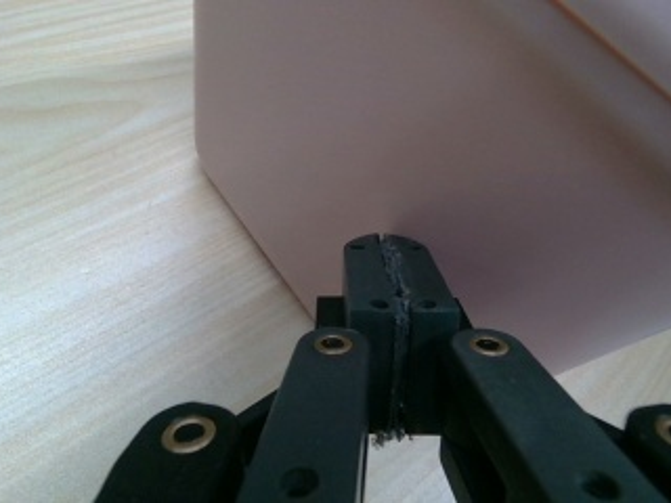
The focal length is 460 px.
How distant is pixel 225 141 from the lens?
0.528 feet

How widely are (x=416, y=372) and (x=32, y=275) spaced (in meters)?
0.13

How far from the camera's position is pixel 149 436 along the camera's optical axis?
0.06 m

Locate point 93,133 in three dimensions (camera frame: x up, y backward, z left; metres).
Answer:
(0.048, -0.185, 0.098)

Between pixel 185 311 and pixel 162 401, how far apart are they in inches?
1.20

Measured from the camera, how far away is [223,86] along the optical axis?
136mm

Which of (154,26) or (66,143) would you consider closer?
(66,143)

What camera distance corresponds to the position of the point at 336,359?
71mm

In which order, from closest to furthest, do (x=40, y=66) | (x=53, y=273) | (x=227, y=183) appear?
(x=53, y=273)
(x=227, y=183)
(x=40, y=66)

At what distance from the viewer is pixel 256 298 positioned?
0.17 metres

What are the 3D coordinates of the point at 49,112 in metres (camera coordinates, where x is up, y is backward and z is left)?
(0.057, -0.185, 0.116)

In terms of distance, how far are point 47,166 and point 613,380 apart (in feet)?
0.80

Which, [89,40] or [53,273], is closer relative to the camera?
[53,273]

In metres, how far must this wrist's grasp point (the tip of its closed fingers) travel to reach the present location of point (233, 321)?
0.07

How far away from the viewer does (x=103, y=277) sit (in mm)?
155

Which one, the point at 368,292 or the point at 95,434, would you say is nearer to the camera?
the point at 368,292

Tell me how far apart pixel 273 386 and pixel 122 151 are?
112 mm

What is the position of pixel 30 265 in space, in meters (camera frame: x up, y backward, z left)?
(-0.005, -0.151, 0.101)

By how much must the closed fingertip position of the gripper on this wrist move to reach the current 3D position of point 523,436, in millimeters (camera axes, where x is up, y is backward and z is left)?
(-14, 60, -11)

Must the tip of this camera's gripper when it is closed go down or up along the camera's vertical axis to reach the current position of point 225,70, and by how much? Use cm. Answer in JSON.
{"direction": "up", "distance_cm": 5.8}

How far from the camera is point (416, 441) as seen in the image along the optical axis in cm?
15.3

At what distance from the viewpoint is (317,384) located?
0.213 ft

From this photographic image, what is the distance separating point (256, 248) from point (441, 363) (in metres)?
0.11

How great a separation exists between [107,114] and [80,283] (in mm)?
80

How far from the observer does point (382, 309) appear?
8.2 centimetres

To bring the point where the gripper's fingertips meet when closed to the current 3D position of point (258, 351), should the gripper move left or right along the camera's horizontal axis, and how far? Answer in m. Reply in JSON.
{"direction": "left", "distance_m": 0.038}

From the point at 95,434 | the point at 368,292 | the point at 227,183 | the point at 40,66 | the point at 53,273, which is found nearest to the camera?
the point at 368,292
